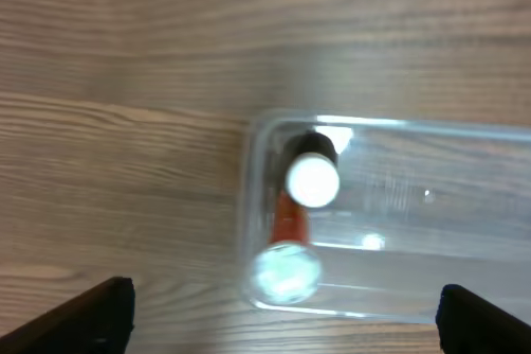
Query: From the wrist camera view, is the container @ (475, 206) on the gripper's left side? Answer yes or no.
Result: No
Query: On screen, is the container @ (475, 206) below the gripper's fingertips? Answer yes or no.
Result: No.
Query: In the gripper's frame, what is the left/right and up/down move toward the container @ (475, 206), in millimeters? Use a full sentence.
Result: The sideways and vertical offset from the gripper's axis to the container @ (475, 206) is 177 millimetres to the right and 92 millimetres down.
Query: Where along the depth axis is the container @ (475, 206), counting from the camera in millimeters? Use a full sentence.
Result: The distance between the camera and the container @ (475, 206) comes out to 317 millimetres.
